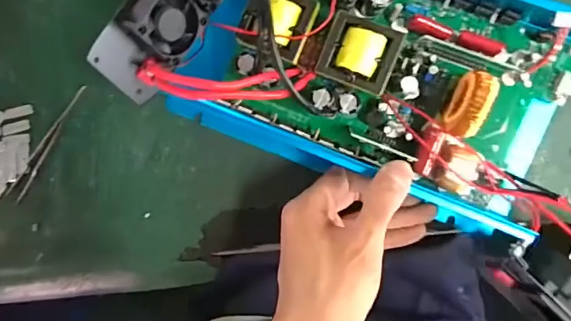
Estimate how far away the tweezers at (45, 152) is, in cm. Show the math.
Edges: (87, 86), (13, 199)
True size across the line of sight ~ 11.3 cm
Size in pixels = sqrt((87 - 13)**2 + (199 - 86)**2) = 135 px
Focal length ~ 440 px
Distance = focal length * true size / size in pixels = 440 * 11.3 / 135 = 36.8 cm
